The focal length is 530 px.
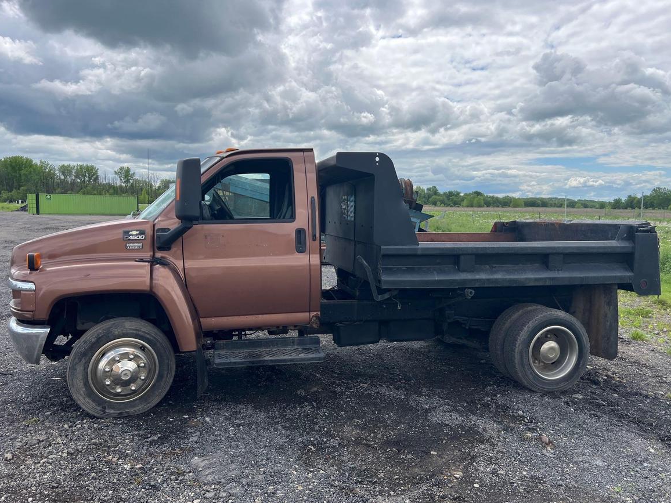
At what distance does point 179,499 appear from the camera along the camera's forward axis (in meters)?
3.38

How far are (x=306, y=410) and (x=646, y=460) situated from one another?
2753 mm

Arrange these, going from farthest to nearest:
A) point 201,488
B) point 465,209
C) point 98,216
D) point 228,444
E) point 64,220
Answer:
point 465,209
point 98,216
point 64,220
point 228,444
point 201,488

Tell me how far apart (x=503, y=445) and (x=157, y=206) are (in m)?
3.65

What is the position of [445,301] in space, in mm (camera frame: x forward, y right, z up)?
(5367, 1119, -514)

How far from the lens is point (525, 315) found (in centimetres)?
531

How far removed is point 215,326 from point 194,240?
82cm

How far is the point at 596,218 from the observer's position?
36348 mm

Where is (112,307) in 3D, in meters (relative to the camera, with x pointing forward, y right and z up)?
(4.72, -1.99, -0.50)

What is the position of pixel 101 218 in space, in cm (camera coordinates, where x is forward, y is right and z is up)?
(4144, -1836, 259)

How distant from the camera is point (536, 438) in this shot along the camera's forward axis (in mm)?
4353

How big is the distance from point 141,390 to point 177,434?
52 cm

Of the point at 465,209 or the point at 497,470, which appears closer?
the point at 497,470

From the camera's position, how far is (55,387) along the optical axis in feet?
17.1

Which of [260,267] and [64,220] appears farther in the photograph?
[64,220]

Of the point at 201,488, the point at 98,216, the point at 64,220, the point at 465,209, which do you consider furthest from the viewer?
the point at 465,209

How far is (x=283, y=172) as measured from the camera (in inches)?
194

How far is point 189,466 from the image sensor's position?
3.80 meters

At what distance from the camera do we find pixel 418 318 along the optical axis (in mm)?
5544

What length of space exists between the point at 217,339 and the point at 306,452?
5.38 feet

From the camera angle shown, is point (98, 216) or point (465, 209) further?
point (465, 209)

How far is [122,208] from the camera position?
5335cm

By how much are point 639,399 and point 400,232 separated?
2973mm
